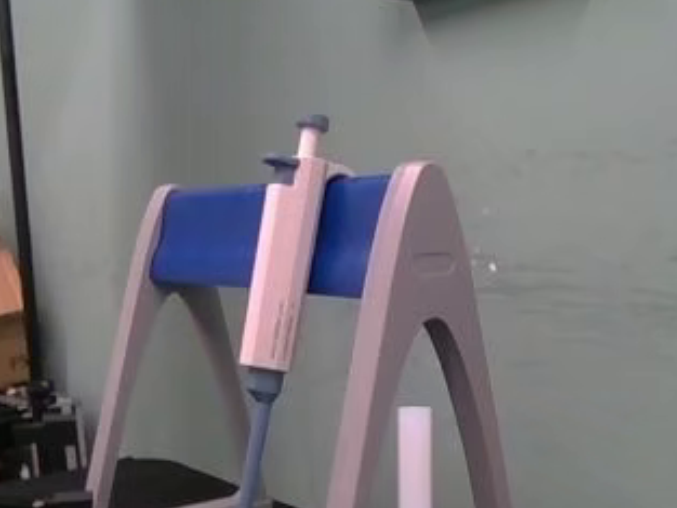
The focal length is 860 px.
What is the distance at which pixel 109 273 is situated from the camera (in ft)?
5.33

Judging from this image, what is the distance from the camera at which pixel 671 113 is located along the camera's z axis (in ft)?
2.38

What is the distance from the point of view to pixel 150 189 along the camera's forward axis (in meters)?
1.46

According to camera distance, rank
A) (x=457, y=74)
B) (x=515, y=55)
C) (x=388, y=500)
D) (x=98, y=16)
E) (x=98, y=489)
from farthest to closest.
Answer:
(x=98, y=16) → (x=388, y=500) → (x=457, y=74) → (x=515, y=55) → (x=98, y=489)

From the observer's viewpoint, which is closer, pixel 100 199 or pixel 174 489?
pixel 174 489

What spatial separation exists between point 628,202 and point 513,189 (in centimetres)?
13.1

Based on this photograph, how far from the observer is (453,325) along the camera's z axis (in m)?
0.45

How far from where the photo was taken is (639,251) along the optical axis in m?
0.75

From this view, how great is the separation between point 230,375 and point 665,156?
412 millimetres

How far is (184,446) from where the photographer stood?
1.46 meters

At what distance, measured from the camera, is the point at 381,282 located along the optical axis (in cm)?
42.9

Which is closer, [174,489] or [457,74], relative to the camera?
[174,489]

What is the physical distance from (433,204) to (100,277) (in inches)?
51.67

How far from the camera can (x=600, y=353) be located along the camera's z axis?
2.571 feet

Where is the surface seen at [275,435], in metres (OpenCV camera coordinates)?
(-0.090, 0.261, 1.206)

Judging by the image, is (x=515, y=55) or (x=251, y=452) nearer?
(x=251, y=452)

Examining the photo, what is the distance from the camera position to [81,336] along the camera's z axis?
175.2 centimetres

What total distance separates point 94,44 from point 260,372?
1.27 m

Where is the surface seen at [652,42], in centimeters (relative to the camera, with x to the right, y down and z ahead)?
(26.7, -17.9, 73.8)

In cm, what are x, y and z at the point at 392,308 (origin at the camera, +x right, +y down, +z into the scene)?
(2.7, 2.8, 42.5)

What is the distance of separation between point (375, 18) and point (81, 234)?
915 mm

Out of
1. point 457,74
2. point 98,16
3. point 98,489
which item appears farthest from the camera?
point 98,16

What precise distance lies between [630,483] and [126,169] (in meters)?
1.06
